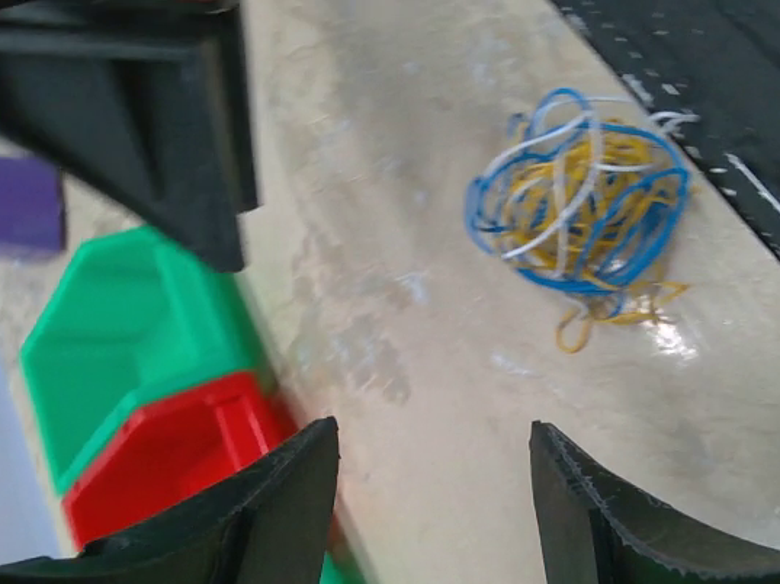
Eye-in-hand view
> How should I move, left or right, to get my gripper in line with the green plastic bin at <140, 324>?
left
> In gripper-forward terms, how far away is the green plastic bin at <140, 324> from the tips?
236 mm
